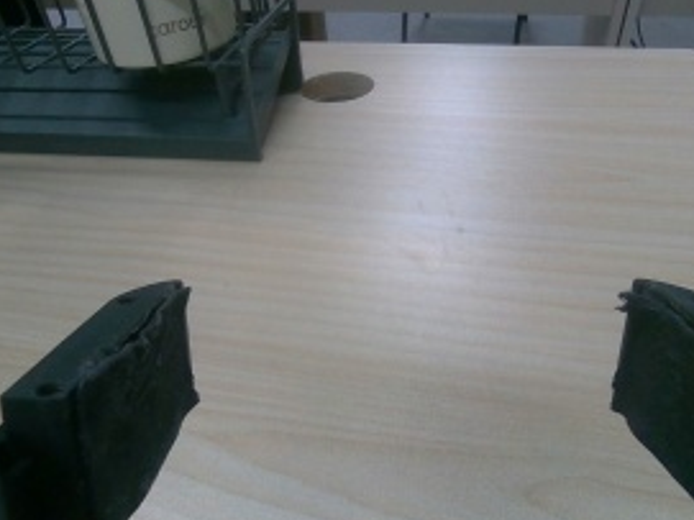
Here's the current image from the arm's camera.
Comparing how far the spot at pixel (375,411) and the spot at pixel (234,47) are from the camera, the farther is the spot at pixel (234,47).
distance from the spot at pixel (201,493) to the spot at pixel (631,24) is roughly 63.4 in
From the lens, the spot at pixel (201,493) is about 6.3 in away.
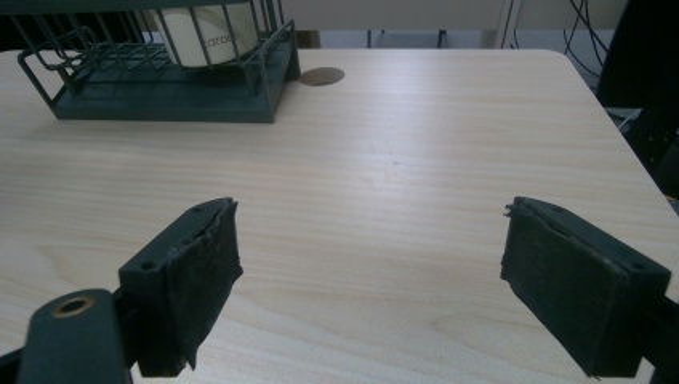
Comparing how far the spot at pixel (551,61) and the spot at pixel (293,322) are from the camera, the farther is the spot at pixel (551,61).
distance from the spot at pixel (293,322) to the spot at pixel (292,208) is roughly 3.1 in
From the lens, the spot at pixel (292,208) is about 8.8 in away.
